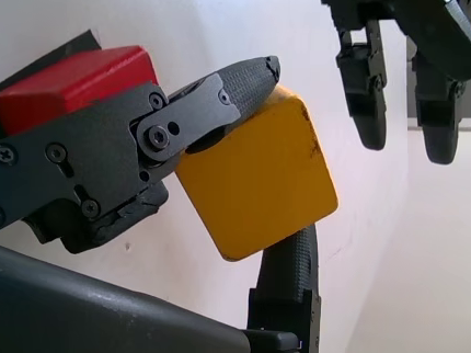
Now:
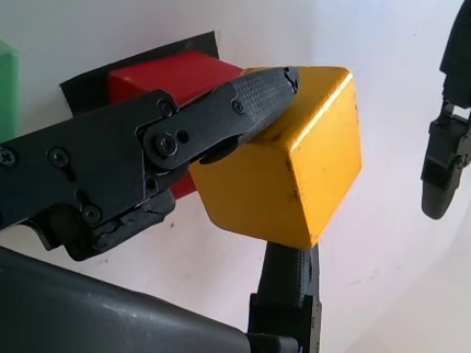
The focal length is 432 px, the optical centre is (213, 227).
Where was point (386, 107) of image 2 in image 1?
[292, 69]
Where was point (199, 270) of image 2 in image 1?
[175, 283]
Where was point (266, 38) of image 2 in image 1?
[147, 26]
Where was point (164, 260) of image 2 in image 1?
[134, 284]
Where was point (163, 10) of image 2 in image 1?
[27, 20]
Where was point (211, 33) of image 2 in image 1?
[88, 32]
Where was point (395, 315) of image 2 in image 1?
[387, 273]
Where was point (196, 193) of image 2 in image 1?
hidden
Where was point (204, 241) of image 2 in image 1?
[168, 252]
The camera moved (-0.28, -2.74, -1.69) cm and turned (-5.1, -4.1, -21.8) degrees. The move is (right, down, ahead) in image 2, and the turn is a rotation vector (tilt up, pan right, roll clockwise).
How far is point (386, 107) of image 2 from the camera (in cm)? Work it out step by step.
In image 1: (292, 69)
Lens distortion: small
Corrected for the turn = (292, 69) rotated by (5.1, 4.1, 21.8) degrees = (391, 71)
Disparity in y = 71 - 107 = -36 px
Pixels from centre = 71 - 227 = -156 px
Depth = (focal length × move down - pixels from centre × move ahead) / disparity = (432 × (-2.74) - (-156) × (-1.69)) / (-36) = (-1183.68 - 263.64) / (-36) = -1447.32 / (-36) = 40.2 cm
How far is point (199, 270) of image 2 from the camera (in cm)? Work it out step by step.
In image 1: (175, 283)
Lens distortion: small
Corrected for the turn = (175, 283) rotated by (5.1, 4.1, 21.8) degrees = (195, 233)
Disparity in y = 233 - 270 = -37 px
Pixels from centre = 233 - 227 = 6 px
Depth = (focal length × move down - pixels from centre × move ahead) / disparity = (432 × (-2.74) - 6 × (-1.69)) / (-37) = (-1183.68 - (-10.14)) / (-37) = -1173.54 / (-37) = 31.7 cm
